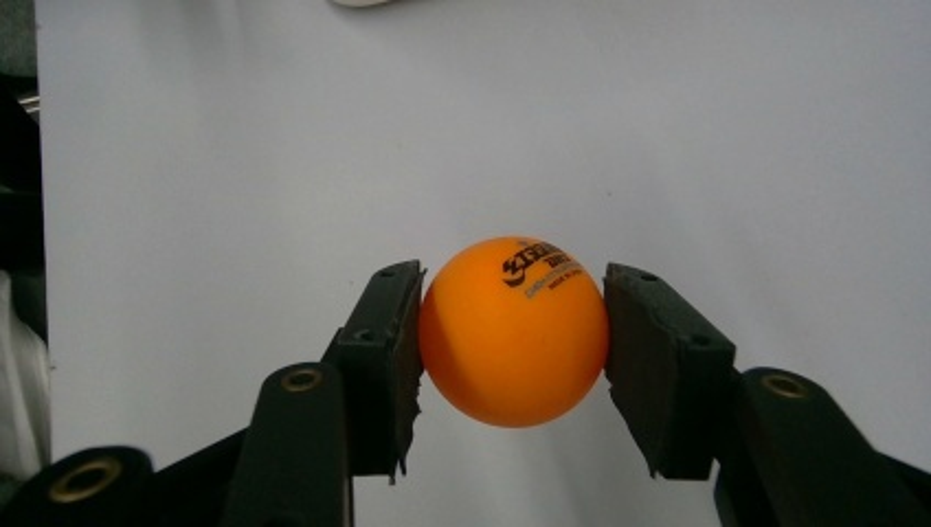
Prompt: I need the width of the orange ball. Report lengths in cm. Answer in JSON.
Response: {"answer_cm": 3}

Prompt: depth of the orange ball
Report lengths in cm. Answer in JSON.
Response: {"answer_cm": 7}

